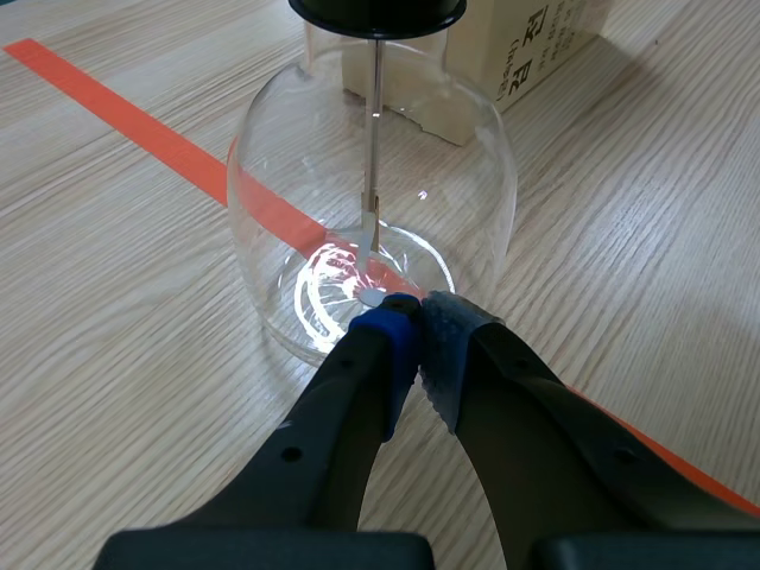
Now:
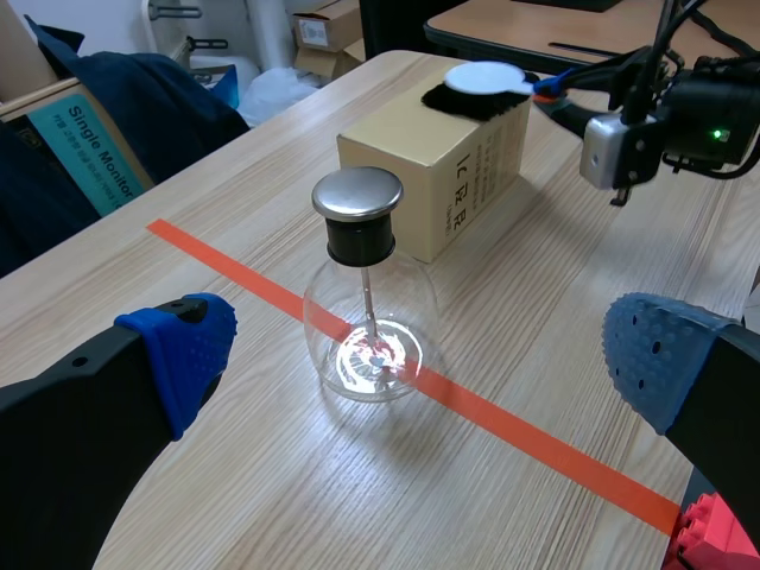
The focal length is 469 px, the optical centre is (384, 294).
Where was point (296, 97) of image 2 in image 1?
out of view
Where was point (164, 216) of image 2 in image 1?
[37, 36]
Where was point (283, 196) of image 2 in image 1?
[235, 28]
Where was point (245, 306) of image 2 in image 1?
[145, 182]
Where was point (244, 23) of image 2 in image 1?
out of view
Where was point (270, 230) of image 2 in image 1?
[207, 72]
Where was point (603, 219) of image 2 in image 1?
[738, 107]
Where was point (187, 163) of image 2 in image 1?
out of view
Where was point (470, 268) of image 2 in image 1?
[533, 158]
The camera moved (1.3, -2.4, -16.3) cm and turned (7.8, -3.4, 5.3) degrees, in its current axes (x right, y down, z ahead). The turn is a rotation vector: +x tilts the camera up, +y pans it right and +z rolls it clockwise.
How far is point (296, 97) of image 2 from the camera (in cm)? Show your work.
In image 1: out of view, so can't triangulate
Depth by eye ~ 213.8 cm
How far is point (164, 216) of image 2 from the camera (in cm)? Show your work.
In image 1: (37, 36)
Lens distortion: small
Without the rotation = (37, 36) rotated by (-7.8, 3.4, -5.3) degrees = (79, 150)
Shift in x = 79 - 164 = -85 px
Pixels from centre = 79 - 384 = -305 px
Depth = (focal length * move right - pixels from centre * move ahead) / shift = (469 * 1.3 - (-305) * (-16.3)) / (-85) = (609.7 - 4971.5) / (-85) = -4361.8 / (-85) = 51.3 cm
